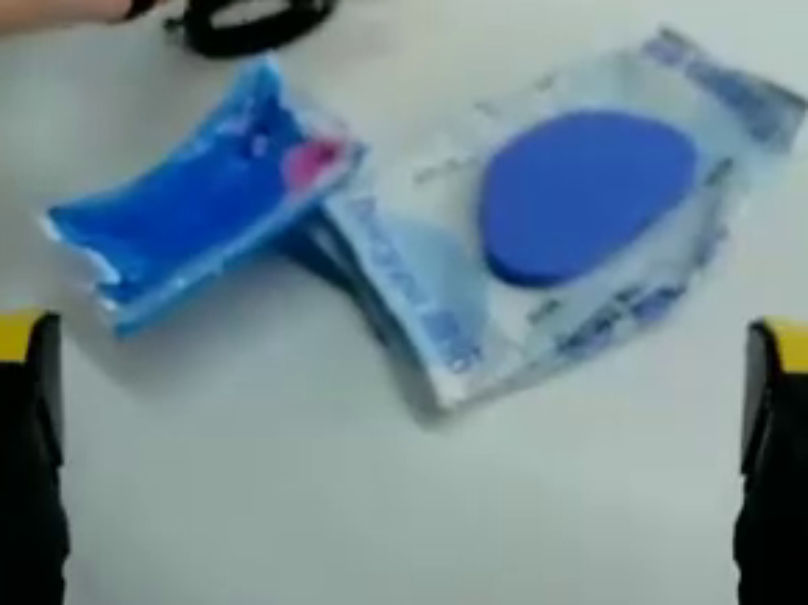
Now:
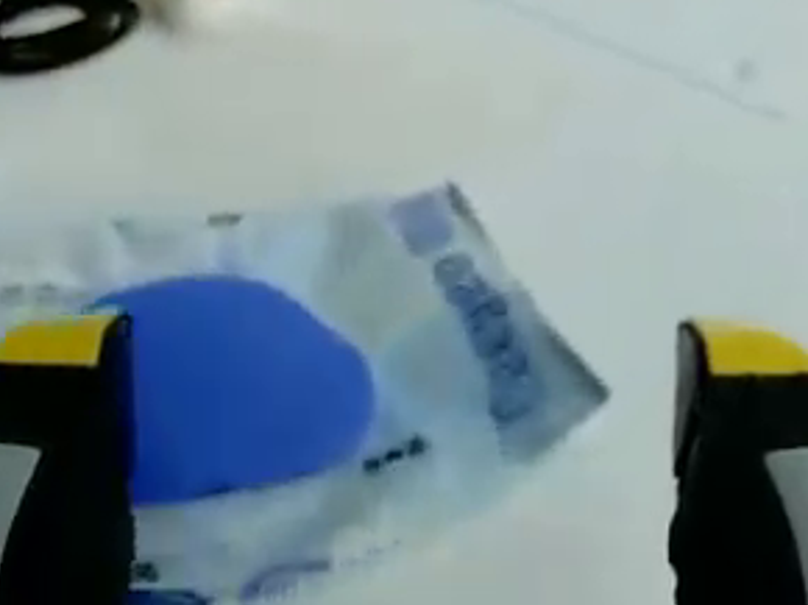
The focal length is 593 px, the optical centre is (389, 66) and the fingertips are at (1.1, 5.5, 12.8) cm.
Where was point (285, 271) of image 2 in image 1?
[600, 99]
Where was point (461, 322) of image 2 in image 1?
[713, 94]
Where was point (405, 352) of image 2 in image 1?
[695, 118]
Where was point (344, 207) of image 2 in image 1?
[615, 54]
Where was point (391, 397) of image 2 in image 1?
[701, 144]
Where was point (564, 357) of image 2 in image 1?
[779, 93]
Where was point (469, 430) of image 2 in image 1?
[748, 147]
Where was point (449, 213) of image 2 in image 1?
[670, 44]
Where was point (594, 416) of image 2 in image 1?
[805, 121]
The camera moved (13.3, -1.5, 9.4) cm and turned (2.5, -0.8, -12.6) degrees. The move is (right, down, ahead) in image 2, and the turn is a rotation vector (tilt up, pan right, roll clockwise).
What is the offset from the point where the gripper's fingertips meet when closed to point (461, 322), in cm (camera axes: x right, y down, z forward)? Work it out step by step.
Match in image 1: (713, 94)
Lens distortion: too large to triangulate
Depth ~ 16.0 cm
Right of the camera ~ 2.1 cm
Down from the camera ~ 7.4 cm
From the fingertips = (right, down, depth) - fingertips = (2.1, 7.4, 16.0) - (1.1, 5.5, 12.8) = (1.0, 1.9, 3.2) cm
If I closed now, would that point be between the fingertips? no
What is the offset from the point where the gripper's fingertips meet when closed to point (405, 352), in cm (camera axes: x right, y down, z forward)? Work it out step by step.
Match in image 1: (695, 118)
Lens distortion: too large to triangulate
Depth ~ 15.6 cm
Right of the camera ~ 0.4 cm
Down from the camera ~ 8.2 cm
From the fingertips = (right, down, depth) - fingertips = (0.4, 8.2, 15.6) - (1.1, 5.5, 12.8) = (-0.7, 2.7, 2.8) cm
If I closed now, would that point be between the fingertips? no
